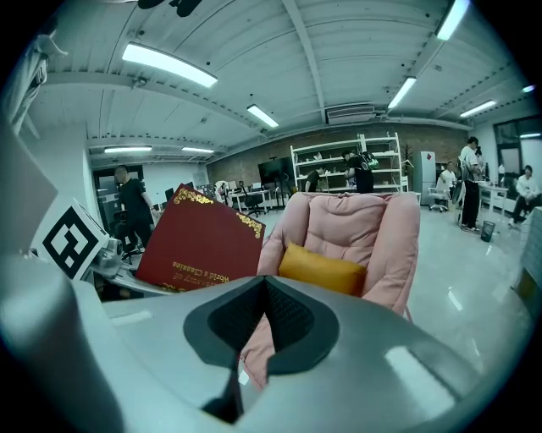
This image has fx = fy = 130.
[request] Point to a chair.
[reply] (356, 224)
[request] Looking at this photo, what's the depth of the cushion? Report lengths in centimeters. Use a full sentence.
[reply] The z-distance from the camera to the cushion is 44 cm.
